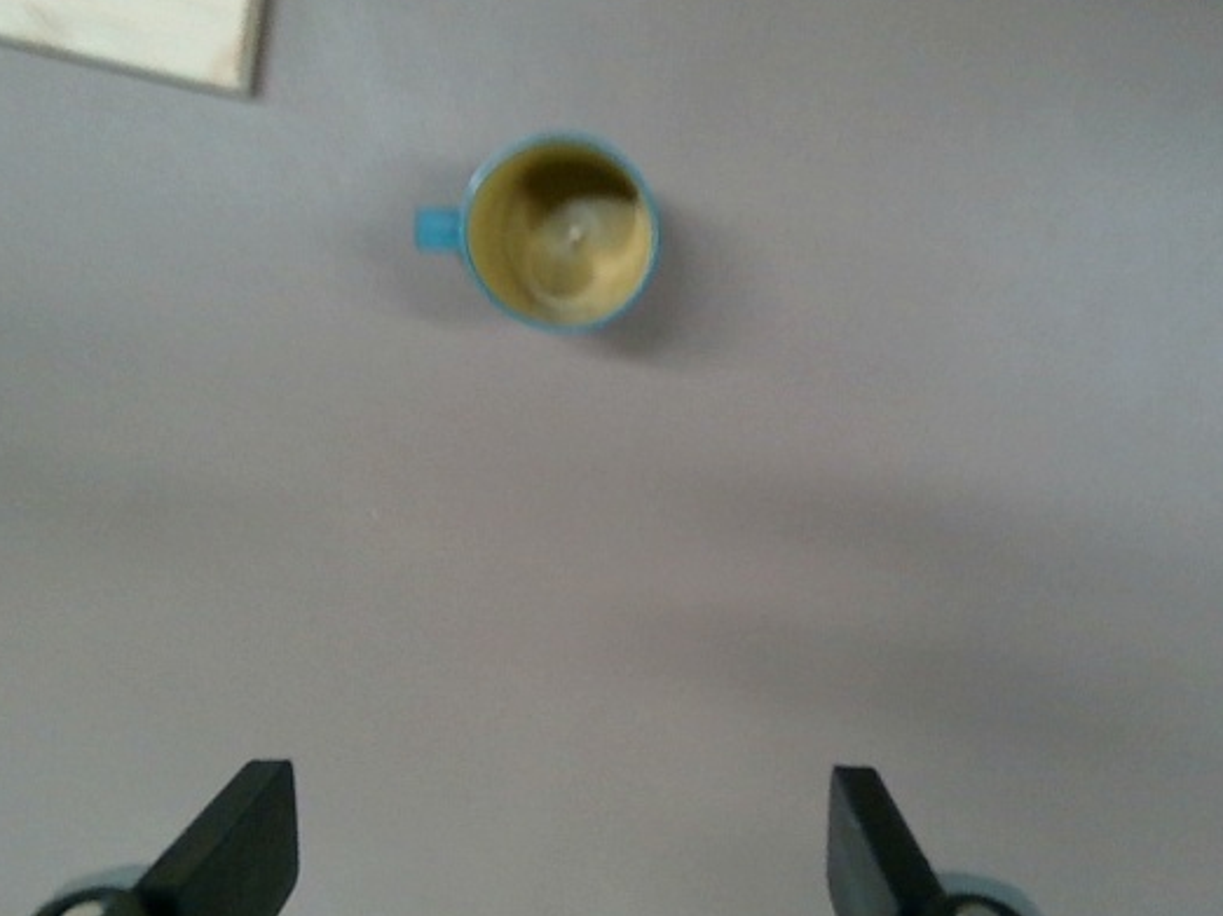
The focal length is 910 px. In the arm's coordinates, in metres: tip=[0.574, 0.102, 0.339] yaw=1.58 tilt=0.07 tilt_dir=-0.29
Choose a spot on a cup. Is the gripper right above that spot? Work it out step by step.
Cup: pixel (556, 228)
Going straight down, the gripper lands at: (617, 454)
Gap right in the image ~ -0.030 m
Gap up in the image ~ 0.120 m
Image right, in the arm's axes = (cos(yaw), sin(yaw)) = (cos(1.58), sin(1.58)) = (-0.009, 1.000)
Image up, in the arm's axes = (-sin(yaw), cos(yaw)) = (-1.000, -0.009)
Move = gap right * image right + gap up * image up = -0.030 * (-0.009, 1.000) + 0.120 * (-1.000, -0.009) = (-0.120, -0.031) m
New position = tip + move = (0.574, 0.102) + (-0.120, -0.031) = (0.454, 0.071) m
Length of the move = sqrt((-0.120)**2 + (-0.031)**2) = 0.124 m
Lined up (within 0.02 m)? 0.124 >= 0.02, so no
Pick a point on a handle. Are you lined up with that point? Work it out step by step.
Handle: pixel (441, 228)
Going straight down, the gripper lands at: (617, 454)
Gap right in the image ~ -0.085 m
Gap up in the image ~ 0.120 m
Image right, in the arm's axes = (cos(yaw), sin(yaw)) = (cos(1.58), sin(1.58)) = (-0.009, 1.000)
Image up, in the arm's axes = (-sin(yaw), cos(yaw)) = (-1.000, -0.009)
Move = gap right * image right + gap up * image up = -0.085 * (-0.009, 1.000) + 0.120 * (-1.000, -0.009) = (-0.119, -0.086) m
New position = tip + move = (0.574, 0.102) + (-0.119, -0.086) = (0.455, 0.016) m
Length of the move = sqrt((-0.119)**2 + (-0.086)**2) = 0.147 m
Lined up (within 0.02 m)? 0.147 >= 0.02, so no
